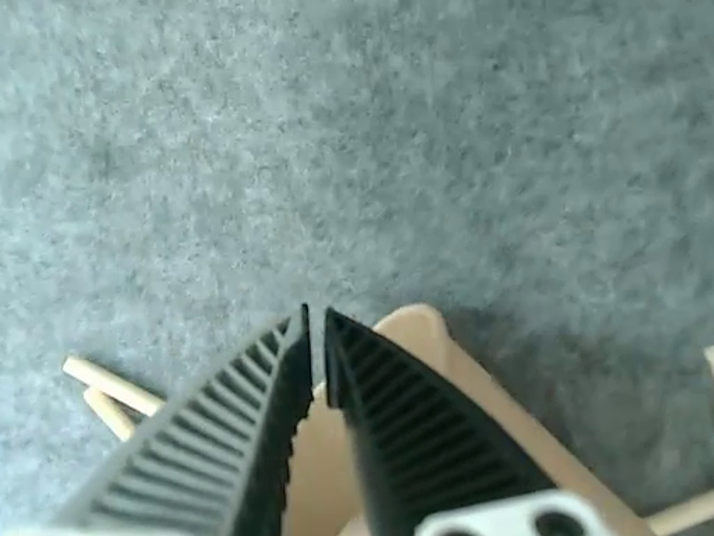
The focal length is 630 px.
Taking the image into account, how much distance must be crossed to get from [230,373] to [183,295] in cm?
7.8

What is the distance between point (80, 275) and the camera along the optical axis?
0.602 ft

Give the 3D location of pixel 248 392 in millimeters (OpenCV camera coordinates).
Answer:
(-17, 20, 104)

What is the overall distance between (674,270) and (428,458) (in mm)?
106

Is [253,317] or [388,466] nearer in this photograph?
[388,466]

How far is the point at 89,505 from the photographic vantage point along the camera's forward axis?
0.281 ft

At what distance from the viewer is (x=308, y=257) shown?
17.2 cm

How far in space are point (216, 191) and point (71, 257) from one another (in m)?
0.048

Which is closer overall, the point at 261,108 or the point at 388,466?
the point at 388,466

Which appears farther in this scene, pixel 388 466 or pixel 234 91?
pixel 234 91

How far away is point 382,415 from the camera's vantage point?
0.102m

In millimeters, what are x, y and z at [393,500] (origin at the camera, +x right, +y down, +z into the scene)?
(5, 31, 87)

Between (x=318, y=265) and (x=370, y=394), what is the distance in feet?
0.235

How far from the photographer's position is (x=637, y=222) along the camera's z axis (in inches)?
6.39

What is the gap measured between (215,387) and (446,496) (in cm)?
4.2

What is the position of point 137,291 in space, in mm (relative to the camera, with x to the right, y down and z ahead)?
(-63, 6, 183)

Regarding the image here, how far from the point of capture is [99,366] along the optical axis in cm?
19.1

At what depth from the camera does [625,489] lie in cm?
18.7

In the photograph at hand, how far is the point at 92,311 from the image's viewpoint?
0.612 ft

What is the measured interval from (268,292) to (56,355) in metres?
0.069

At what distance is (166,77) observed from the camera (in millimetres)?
165
